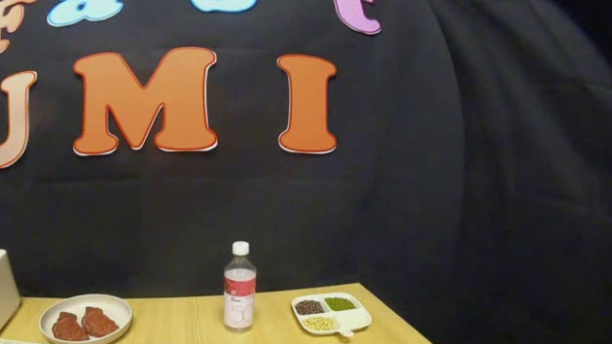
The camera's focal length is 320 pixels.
closer one (the spot at (346, 184), the spot at (136, 329)): spot at (136, 329)
range to the spot at (332, 323) (centimetres): 55.5
camera-nearest of the spot at (101, 325) and the spot at (156, 56): spot at (101, 325)
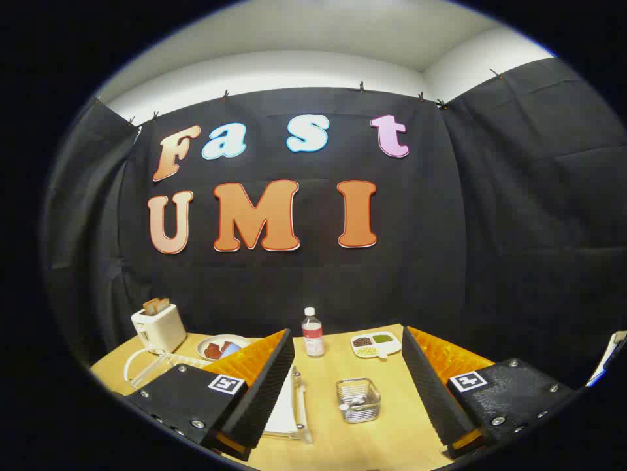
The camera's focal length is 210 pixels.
closer one (the spot at (339, 394), the spot at (492, 236)): spot at (339, 394)
range to the spot at (183, 351) (centimetres): 53.2
camera-nearest of the spot at (520, 234) and the spot at (183, 146): spot at (520, 234)
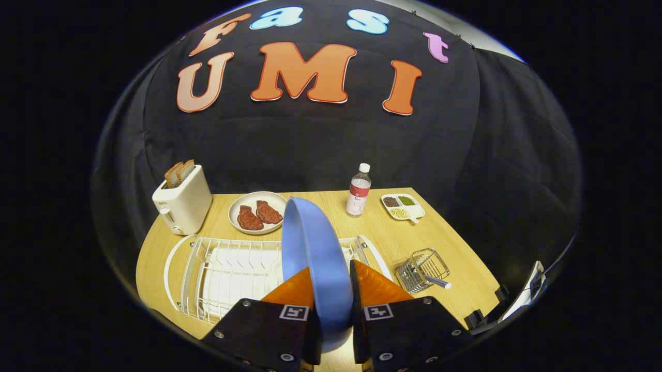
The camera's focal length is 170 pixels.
closer one (the blue plate @ (313, 258), the spoon handle @ (437, 281)): blue plate
range to the wooden table @ (455, 248) (centimetres): 42.7
camera-nearest of the spot at (466, 216) and the spot at (443, 293): spot at (443, 293)
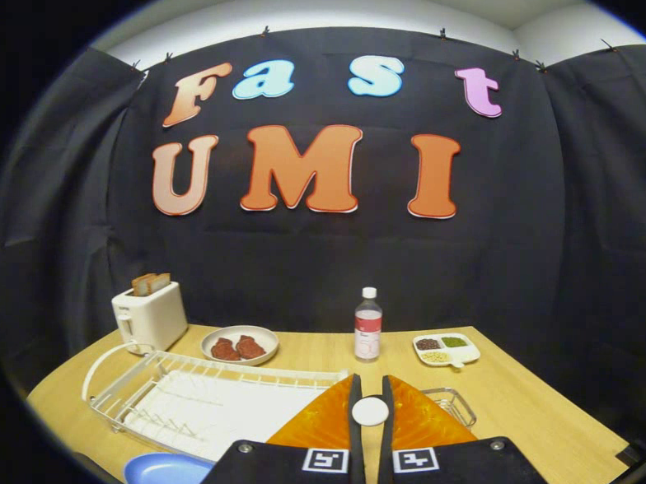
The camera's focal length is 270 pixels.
closer one (the spot at (524, 413), the spot at (180, 144)): spot at (524, 413)
range to the white divided dish @ (446, 348) (centimetres): 53.9
camera-nearest of the white toaster @ (150, 315) and the round bowl @ (240, 344): white toaster
